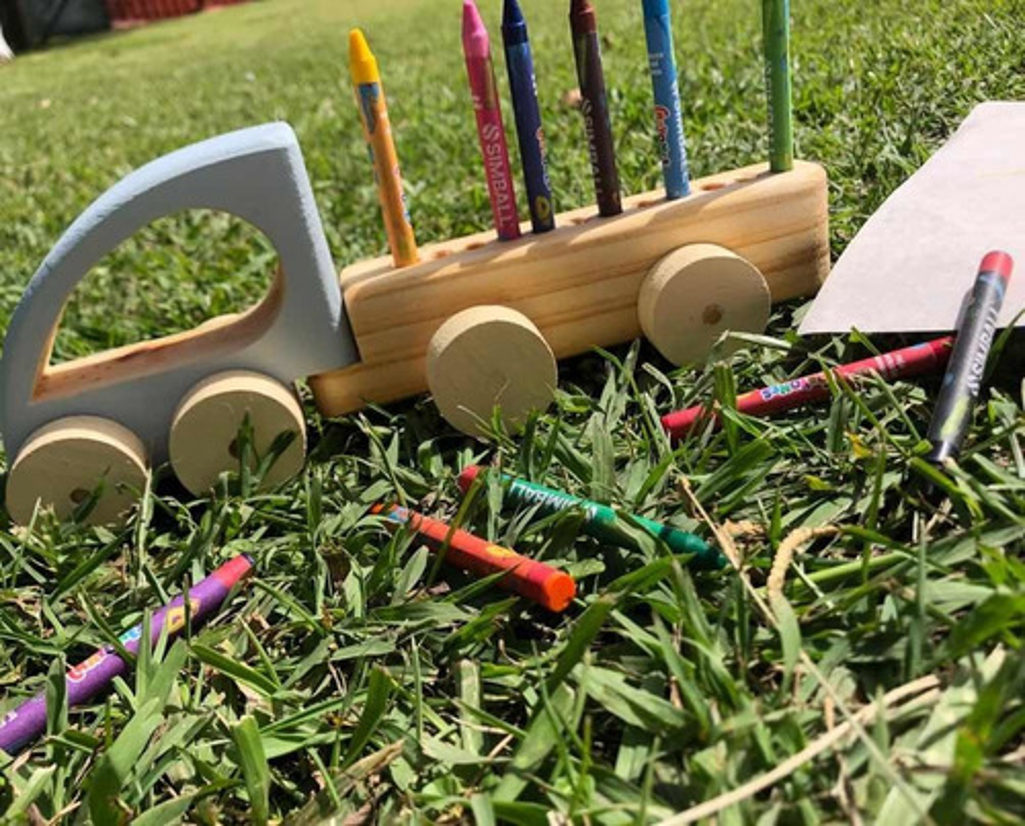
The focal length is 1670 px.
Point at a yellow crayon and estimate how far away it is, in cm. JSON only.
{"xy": [382, 150], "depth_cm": 51.8}
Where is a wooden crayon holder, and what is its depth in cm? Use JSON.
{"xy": [577, 273], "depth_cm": 52.9}
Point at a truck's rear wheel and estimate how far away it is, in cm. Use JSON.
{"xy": [226, 429], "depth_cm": 51.8}
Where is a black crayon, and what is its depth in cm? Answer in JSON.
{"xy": [968, 357], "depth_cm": 44.7}
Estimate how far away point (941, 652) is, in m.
0.375
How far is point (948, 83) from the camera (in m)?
0.672
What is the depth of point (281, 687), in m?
0.430
